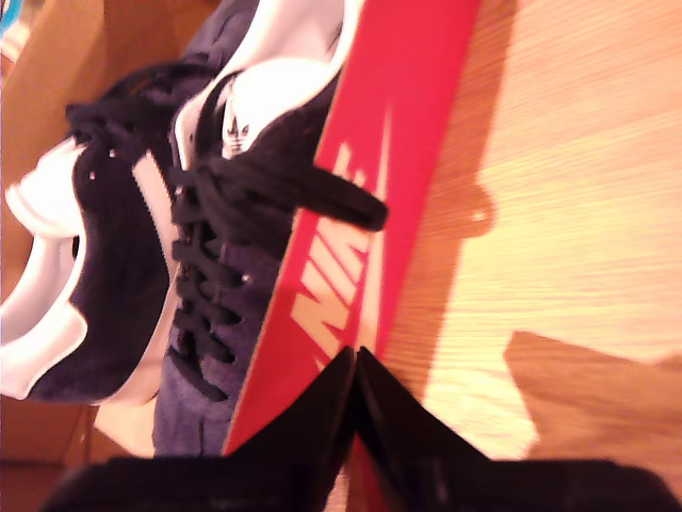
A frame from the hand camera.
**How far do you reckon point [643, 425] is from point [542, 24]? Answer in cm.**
18.3 centimeters

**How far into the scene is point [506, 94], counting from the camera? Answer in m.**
0.232 meters

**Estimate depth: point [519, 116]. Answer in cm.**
22.4 centimeters

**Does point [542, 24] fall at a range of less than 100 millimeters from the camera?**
no

